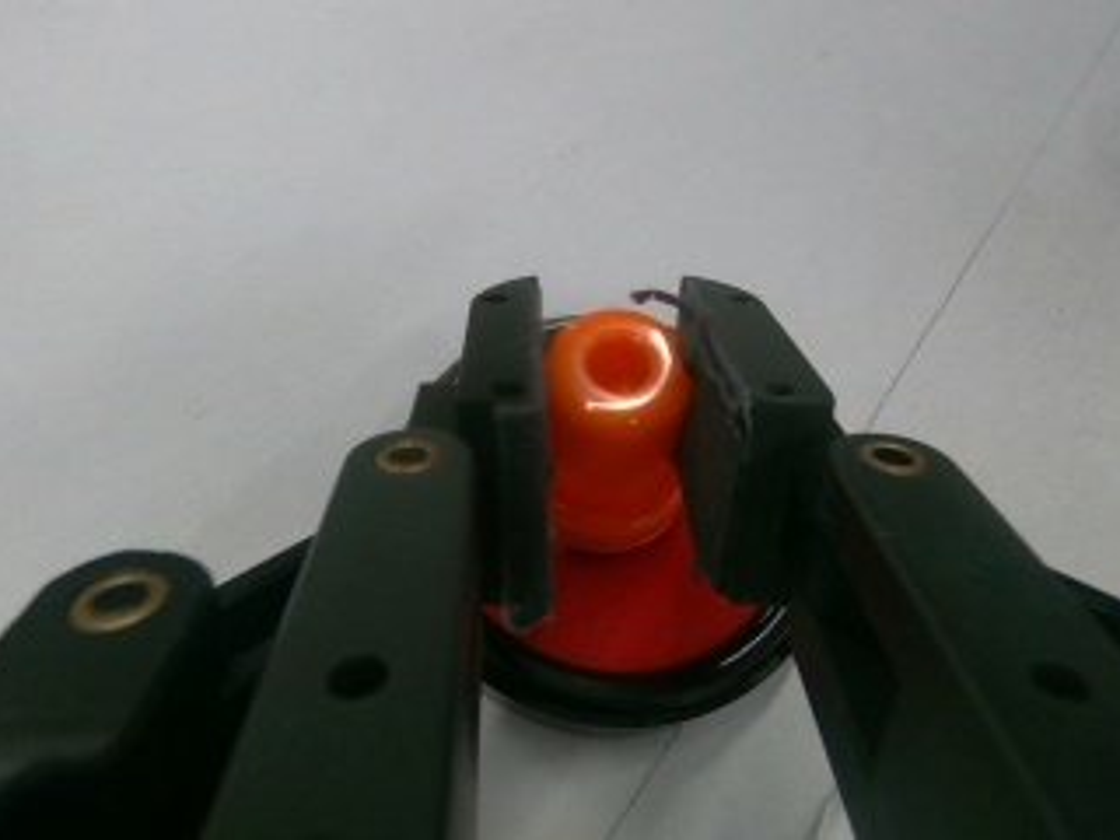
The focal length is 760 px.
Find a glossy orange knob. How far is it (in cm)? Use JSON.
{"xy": [614, 372], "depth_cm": 10.2}
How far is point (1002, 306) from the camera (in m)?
0.160
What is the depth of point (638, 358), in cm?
10.1
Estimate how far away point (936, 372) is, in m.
0.149
